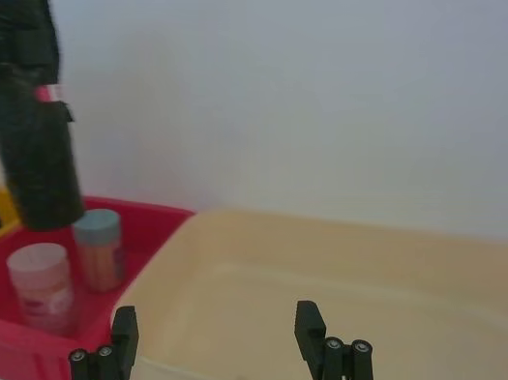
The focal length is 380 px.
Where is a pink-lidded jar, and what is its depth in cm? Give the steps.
Position in the image: (40, 275)
Endpoints: (17, 295), (72, 285)
Size in the image = sqrt((72 - 17)^2 + (295 - 285)^2) = 56 px
Real size ≈ 4.7 cm
Distance from the camera = focal length * real size / size in the image = 380 * 4.7 / 56 = 31.9 cm
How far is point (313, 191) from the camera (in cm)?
41.7
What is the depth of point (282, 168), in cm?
41.8
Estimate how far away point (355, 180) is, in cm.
39.6
